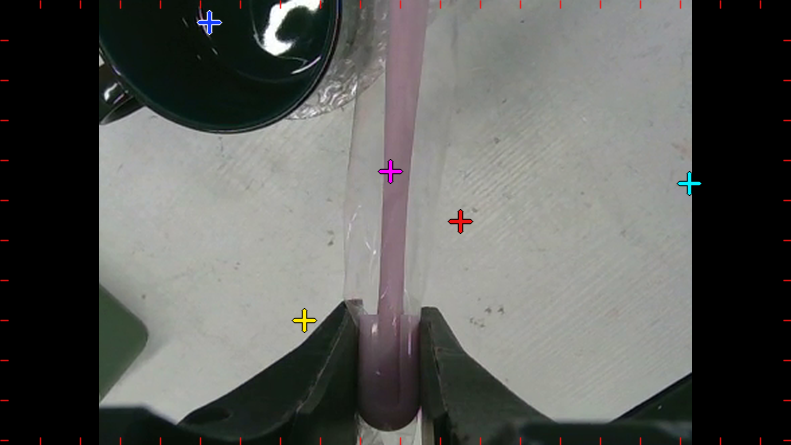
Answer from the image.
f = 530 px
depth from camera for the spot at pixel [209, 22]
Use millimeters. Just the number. 254
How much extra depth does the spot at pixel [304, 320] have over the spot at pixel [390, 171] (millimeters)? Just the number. 190
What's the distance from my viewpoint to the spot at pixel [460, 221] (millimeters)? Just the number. 294
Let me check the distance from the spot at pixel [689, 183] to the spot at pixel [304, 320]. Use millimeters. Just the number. 233
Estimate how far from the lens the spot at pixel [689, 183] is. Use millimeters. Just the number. 277
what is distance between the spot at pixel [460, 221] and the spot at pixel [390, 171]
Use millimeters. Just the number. 163
